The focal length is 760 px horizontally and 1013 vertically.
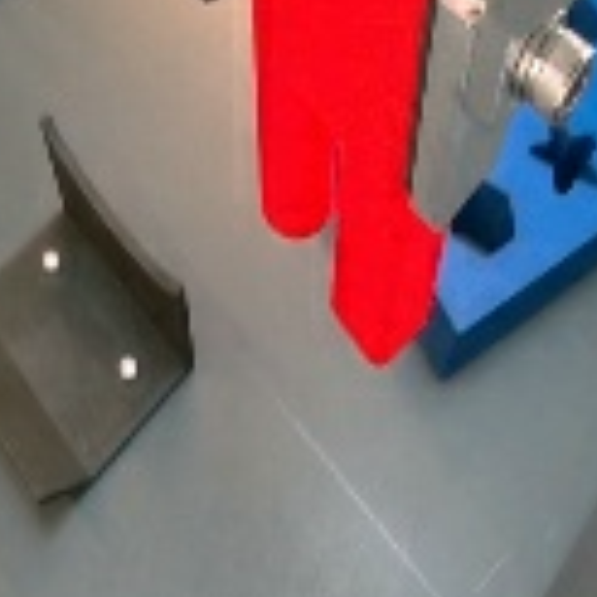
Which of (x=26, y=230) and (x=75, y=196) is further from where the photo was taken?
(x=26, y=230)

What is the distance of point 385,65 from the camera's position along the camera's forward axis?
122 mm

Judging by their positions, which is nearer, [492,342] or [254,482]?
[254,482]

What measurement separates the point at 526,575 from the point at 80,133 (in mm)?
353

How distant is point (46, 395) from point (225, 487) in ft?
0.366

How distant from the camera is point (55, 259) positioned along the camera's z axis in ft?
1.535

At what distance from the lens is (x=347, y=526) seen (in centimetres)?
43.1

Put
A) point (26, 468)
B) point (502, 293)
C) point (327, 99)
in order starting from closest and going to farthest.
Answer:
point (327, 99) < point (26, 468) < point (502, 293)

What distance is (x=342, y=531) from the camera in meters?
0.430

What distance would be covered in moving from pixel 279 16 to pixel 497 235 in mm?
357

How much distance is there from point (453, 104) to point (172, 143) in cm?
42.9

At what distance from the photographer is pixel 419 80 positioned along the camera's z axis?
0.117 metres

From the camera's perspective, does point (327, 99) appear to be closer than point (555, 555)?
Yes

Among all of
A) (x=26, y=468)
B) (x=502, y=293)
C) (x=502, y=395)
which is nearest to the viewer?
(x=26, y=468)

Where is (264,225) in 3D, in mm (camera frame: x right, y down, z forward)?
(-22, -37, 498)

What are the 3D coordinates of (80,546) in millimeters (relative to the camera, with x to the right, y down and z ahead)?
(-118, 100, 420)

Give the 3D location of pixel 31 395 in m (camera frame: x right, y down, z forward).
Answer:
(-0.153, 0.041, 0.438)

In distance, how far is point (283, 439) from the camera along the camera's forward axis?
0.447 m

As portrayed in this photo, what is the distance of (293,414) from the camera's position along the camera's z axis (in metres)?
0.452

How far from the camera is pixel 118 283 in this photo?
0.469 meters

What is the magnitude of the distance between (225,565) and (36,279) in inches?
6.93

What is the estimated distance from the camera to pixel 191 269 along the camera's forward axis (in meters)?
0.485

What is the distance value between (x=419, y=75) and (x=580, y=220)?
366 mm
